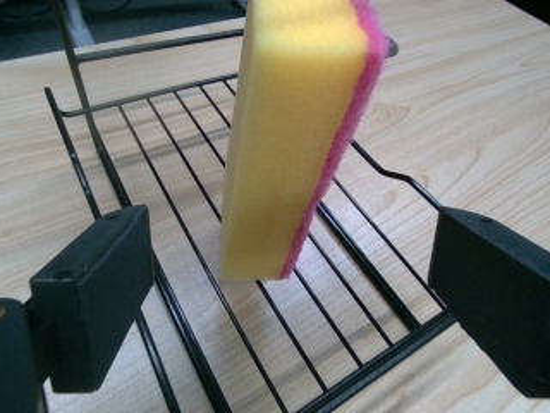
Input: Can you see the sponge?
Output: yes
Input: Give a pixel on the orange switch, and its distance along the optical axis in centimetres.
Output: orange switch not found
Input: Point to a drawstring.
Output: drawstring not visible
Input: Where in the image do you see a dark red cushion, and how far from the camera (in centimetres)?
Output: dark red cushion not found
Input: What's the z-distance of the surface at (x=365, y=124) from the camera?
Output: 29.7 cm
